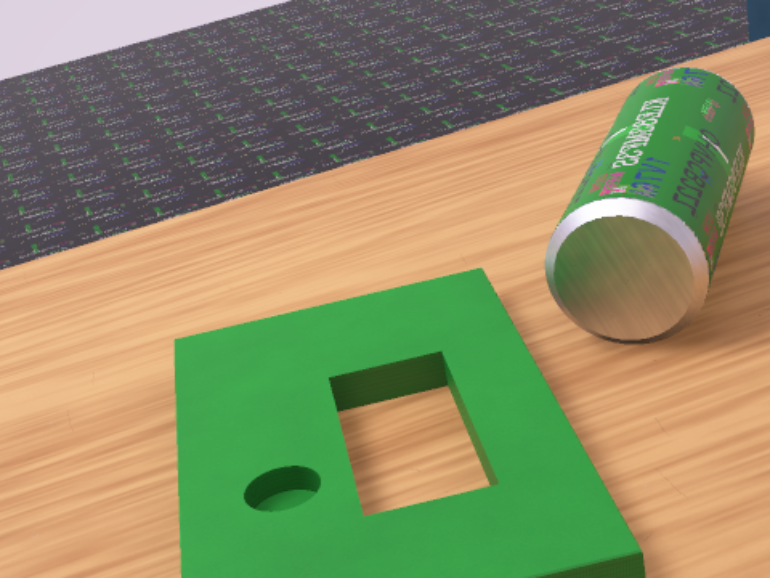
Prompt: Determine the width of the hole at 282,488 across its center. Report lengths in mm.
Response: approximately 23 mm

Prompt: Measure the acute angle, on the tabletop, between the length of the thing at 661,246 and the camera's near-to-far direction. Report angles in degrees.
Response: approximately 25 deg

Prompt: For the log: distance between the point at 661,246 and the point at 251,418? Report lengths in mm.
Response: approximately 140 mm

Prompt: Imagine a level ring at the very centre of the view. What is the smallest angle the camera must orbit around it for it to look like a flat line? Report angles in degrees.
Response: approximately 25 deg

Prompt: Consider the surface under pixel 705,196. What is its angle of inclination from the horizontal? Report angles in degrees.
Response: approximately 59 deg

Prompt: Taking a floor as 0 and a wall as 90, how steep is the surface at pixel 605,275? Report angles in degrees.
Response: approximately 90 deg

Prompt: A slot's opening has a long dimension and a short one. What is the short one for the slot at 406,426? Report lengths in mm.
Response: approximately 38 mm

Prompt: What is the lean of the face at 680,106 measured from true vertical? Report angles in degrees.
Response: approximately 75 deg

